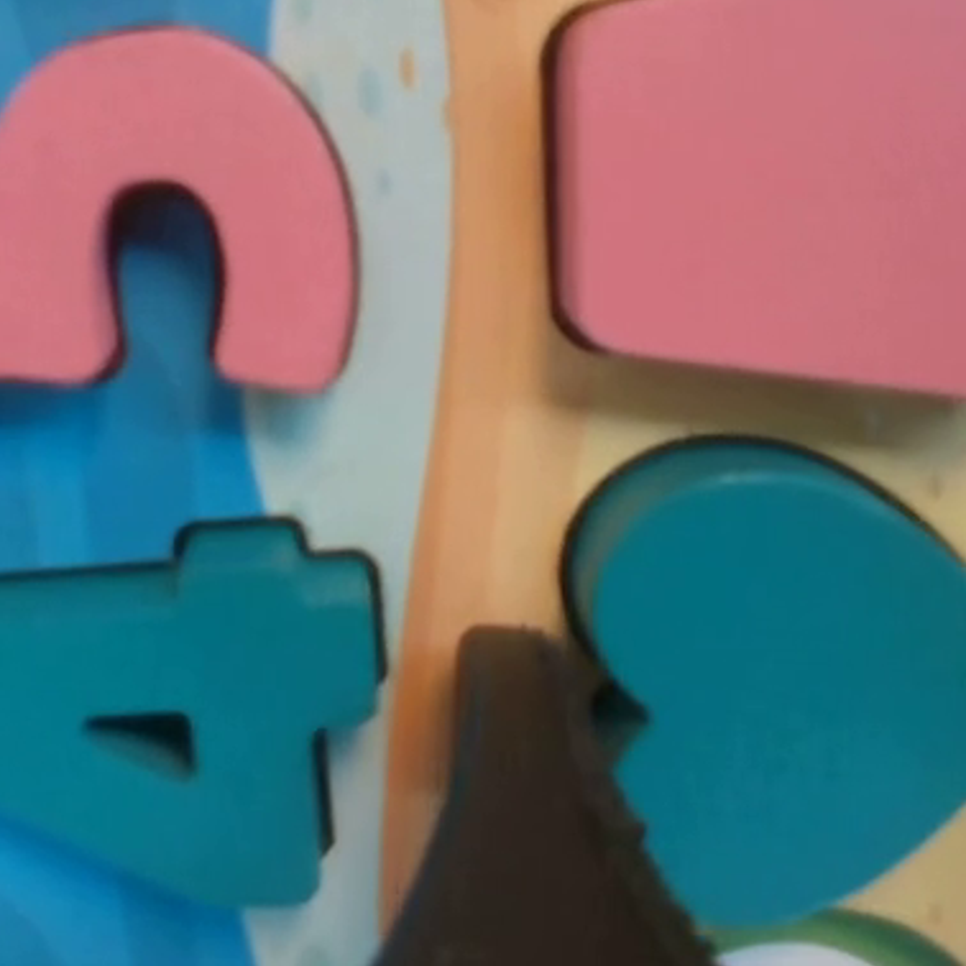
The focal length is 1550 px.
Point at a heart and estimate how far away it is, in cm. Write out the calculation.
Pixel: (839, 663)
Opposite edges: (622, 468), (916, 848)
Apparent span = sqrt((916 - 622)**2 + (848 - 468)**2) = 480 px
Real span ~ 3.7 cm
Depth = focal length * real span / apparent span = 1550 * 3.7 / 480 = 11.9 cm
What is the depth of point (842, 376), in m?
0.108
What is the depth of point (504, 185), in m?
0.112
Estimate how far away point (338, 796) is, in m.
0.125
